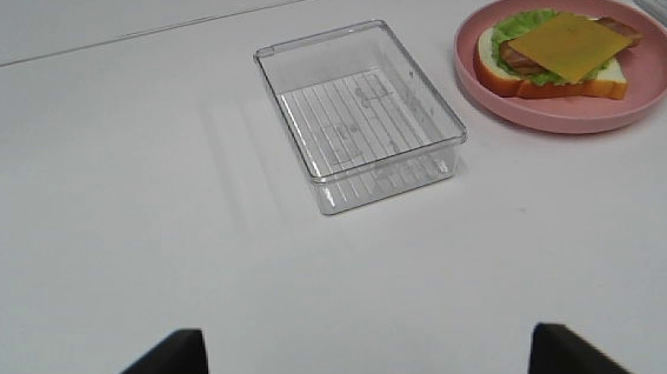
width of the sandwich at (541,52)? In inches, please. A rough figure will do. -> Looks like 5 in.
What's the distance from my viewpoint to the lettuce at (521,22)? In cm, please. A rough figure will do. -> Its depth is about 59 cm.
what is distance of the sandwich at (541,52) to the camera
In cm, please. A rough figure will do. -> The sandwich at (541,52) sits about 55 cm away.
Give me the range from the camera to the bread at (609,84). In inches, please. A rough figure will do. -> 21 in, roughly.
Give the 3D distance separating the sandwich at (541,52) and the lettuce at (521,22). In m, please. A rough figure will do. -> That's roughly 0.06 m.
